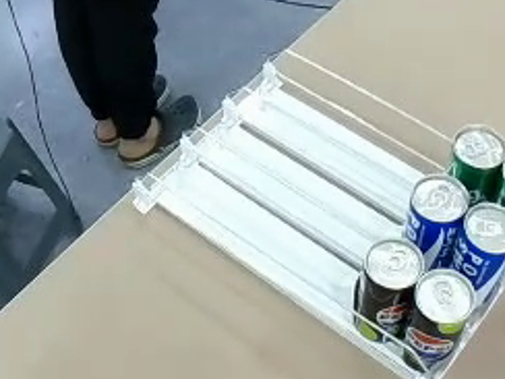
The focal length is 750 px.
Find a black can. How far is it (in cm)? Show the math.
Pixel: (392, 268)
Edge pixels: (359, 280), (410, 298)
Span in the image = sqrt((410 - 359)**2 + (298 - 280)**2) = 54 px
True span ~ 4.6 cm
Distance from the camera = focal length * true span / span in the image = 750 * 4.6 / 54 = 63.9 cm
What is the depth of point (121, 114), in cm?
181.4
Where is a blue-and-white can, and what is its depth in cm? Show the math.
Pixel: (437, 210)
Edge pixels: (409, 214), (461, 228)
Span in the image = sqrt((461 - 409)**2 + (228 - 214)**2) = 54 px
True span ~ 4.8 cm
Distance from the camera = focal length * true span / span in the image = 750 * 4.8 / 54 = 66.7 cm
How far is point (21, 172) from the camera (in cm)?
159.7
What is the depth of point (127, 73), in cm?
168.8
